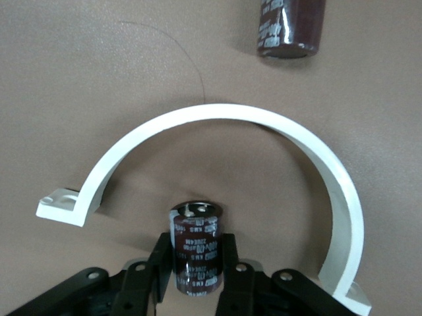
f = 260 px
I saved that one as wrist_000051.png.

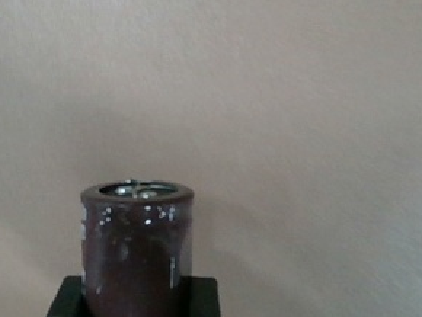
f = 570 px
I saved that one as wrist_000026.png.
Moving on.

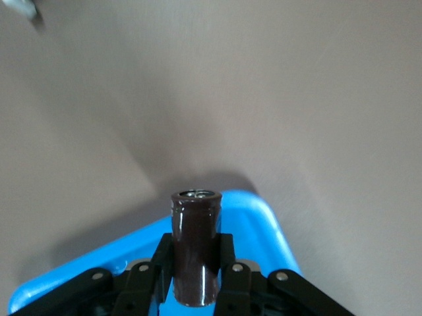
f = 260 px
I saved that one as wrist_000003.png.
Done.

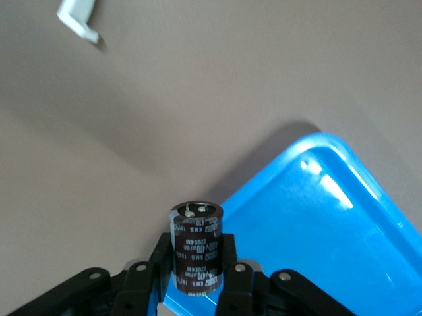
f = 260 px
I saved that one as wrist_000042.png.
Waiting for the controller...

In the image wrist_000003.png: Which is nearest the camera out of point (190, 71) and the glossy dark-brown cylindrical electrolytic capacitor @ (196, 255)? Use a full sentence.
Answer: Of point (190, 71) and the glossy dark-brown cylindrical electrolytic capacitor @ (196, 255), the shallower in depth is the glossy dark-brown cylindrical electrolytic capacitor @ (196, 255).
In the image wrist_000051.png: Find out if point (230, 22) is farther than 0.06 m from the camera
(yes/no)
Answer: yes
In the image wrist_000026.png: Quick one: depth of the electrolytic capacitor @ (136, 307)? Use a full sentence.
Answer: Measured from the camera, the electrolytic capacitor @ (136, 307) is 0.141 m away.
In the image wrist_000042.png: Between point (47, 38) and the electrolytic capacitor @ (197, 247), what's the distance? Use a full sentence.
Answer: The segment joining point (47, 38) and the electrolytic capacitor @ (197, 247) has a length of 0.241 m.
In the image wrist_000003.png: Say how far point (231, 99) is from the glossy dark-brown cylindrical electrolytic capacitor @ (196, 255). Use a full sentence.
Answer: The glossy dark-brown cylindrical electrolytic capacitor @ (196, 255) lies at a distance from point (231, 99) of about 0.136 m.
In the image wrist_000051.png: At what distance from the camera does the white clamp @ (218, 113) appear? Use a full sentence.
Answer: The distance between the lens and the white clamp @ (218, 113) is 0.128 m.
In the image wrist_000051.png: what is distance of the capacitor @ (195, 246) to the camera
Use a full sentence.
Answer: From the lens, the capacitor @ (195, 246) is about 0.136 m away.
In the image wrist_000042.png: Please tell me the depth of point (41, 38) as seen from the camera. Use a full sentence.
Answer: From where the picture was taken, point (41, 38) is about 0.238 m away.
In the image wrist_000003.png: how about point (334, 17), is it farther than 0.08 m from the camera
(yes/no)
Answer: yes
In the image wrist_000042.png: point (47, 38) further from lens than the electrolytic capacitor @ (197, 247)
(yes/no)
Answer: yes
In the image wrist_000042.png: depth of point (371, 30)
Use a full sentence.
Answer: The z-distance from the camera to point (371, 30) is 0.240 m.
